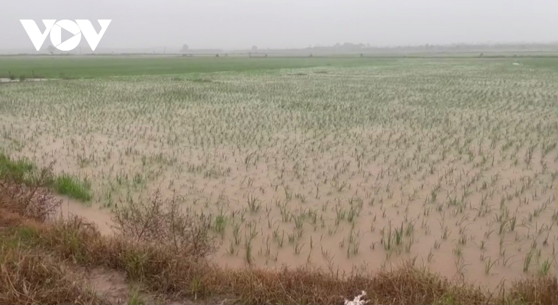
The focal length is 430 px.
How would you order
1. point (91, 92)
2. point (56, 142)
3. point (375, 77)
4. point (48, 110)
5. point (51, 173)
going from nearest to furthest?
point (51, 173) < point (56, 142) < point (48, 110) < point (91, 92) < point (375, 77)

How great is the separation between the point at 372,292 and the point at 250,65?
127 ft

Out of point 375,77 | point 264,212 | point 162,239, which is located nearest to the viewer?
point 162,239

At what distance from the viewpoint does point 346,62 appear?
1774 inches

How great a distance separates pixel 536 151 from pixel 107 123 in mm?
7927

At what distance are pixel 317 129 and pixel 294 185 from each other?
127 inches

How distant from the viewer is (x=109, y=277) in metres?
2.98

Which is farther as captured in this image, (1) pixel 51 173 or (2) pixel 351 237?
(1) pixel 51 173

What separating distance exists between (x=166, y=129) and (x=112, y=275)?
5.71 meters

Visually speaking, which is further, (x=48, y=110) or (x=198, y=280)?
(x=48, y=110)

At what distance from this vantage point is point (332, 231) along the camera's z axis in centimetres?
406

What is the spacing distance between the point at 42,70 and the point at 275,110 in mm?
23572

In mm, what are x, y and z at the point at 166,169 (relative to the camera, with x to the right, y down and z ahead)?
(-1526, 230, 5875)

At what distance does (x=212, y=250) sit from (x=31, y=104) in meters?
10.3

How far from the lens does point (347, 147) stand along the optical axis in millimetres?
6996

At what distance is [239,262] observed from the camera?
11.6 ft

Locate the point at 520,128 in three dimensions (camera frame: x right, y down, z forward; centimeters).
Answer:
(469, -46, 842)

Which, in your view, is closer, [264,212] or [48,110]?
[264,212]

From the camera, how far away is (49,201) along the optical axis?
448cm

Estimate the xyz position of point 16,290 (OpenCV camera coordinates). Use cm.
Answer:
(-156, 82, 259)

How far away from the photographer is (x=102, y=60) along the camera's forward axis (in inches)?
2250

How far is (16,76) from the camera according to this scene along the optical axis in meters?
22.0

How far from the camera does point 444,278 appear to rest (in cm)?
310
